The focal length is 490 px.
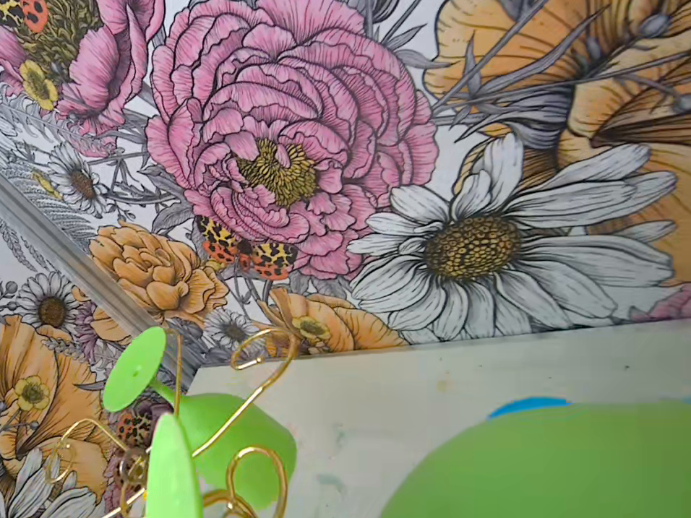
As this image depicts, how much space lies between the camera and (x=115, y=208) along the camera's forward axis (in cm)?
71.1

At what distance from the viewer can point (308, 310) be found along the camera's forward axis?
75.9 centimetres

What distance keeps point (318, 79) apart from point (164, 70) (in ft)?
0.577

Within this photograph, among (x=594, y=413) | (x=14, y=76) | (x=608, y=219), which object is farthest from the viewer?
(x=14, y=76)

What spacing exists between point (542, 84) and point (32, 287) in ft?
2.531

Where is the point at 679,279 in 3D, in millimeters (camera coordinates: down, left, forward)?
(23, -294, 563)

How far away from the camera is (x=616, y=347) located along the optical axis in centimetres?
58.5

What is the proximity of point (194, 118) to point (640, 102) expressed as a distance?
404 millimetres

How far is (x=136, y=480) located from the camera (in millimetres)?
846

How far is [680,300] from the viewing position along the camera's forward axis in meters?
0.580

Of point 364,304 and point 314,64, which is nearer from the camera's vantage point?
point 314,64

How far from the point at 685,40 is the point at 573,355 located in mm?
294

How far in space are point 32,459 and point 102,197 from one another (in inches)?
17.10

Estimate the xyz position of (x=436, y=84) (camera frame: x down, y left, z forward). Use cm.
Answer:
(-14.0, -6.9, 47.8)

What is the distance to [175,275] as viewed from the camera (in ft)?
2.612

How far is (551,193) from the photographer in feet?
1.730

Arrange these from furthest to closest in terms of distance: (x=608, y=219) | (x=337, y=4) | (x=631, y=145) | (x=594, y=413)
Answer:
1. (x=608, y=219)
2. (x=631, y=145)
3. (x=337, y=4)
4. (x=594, y=413)

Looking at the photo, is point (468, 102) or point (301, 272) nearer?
point (468, 102)

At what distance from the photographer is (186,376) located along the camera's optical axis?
3.197 ft

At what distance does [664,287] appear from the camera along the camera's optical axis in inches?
22.56

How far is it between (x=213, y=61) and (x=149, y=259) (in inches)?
15.18

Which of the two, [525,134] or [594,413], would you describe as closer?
[594,413]

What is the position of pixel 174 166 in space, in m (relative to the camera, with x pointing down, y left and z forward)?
(-0.115, 0.228, 0.620)
